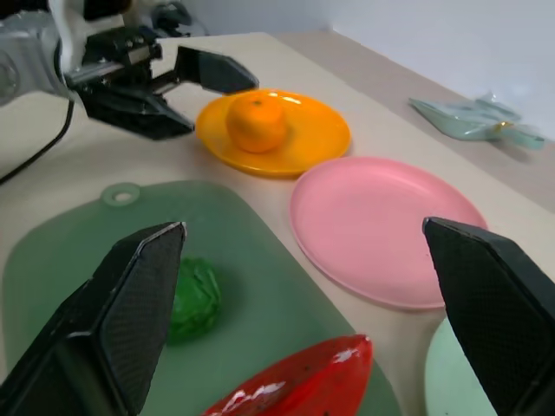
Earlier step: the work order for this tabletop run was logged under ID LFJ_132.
- the depth at the orange fruit near x=256, y=121? Answer in mm. Use a full sentence.
- The distance from the camera to the orange fruit near x=256, y=121 is 383 mm.
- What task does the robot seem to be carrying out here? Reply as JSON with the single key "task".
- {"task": "sorting toy food items onto plates"}
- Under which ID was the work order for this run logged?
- The work order was logged under ID LFJ_132.
- How far into the scene is the point at x=509, y=284, counting from the camera? Answer in mm. Use a full sentence.
- In this image, the depth of the point at x=509, y=284 is roughly 65 mm.
- What's the range from the camera to the yellow plate near x=321, y=139? Answer in mm. Use a full sentence.
- In this image, the depth of the yellow plate near x=321, y=139 is roughly 451 mm.
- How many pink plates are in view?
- There is one pink plate.
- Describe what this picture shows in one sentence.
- Two robot grippers are over a table with a green cutting board holding a green item and a shiny red item, an orange plate with an orange fruit, an empty pink plate, and part of a pale green dish.
